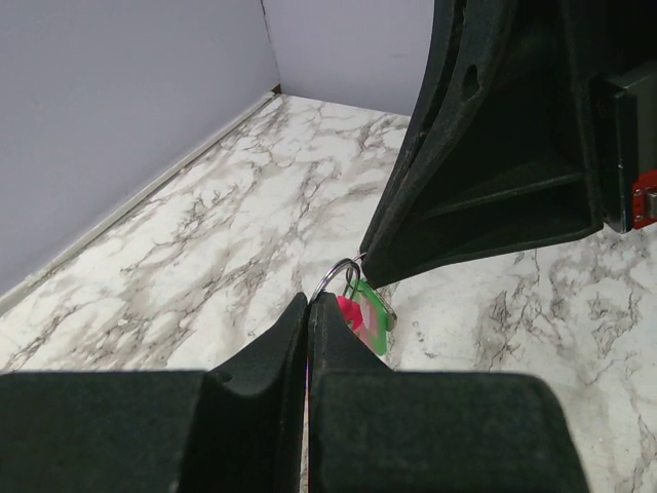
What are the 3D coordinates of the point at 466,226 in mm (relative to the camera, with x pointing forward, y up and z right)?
(144, 9, 48)

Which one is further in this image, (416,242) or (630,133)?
(416,242)

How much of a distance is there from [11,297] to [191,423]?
0.601 meters

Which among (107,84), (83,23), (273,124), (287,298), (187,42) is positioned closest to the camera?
(287,298)

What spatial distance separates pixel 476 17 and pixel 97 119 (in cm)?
57.4

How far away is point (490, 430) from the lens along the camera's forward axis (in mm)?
30

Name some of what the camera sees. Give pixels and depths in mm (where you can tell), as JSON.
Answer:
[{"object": "pink-red key", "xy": [351, 311], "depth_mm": 162}, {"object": "green key", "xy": [376, 310]}, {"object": "thin metal keyring", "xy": [339, 273]}]

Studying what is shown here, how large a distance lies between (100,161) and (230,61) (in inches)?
11.52

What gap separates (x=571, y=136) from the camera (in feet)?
0.375

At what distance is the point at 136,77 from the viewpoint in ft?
1.858

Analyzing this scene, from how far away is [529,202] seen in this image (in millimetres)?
141

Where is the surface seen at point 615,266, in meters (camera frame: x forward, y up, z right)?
(0.419, -0.015, 0.298)

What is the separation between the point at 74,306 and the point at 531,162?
0.506 meters

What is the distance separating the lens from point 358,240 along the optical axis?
0.487 meters

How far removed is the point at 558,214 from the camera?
0.452ft

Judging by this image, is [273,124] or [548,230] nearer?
[548,230]

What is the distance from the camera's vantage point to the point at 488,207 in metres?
0.141

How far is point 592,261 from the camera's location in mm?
428
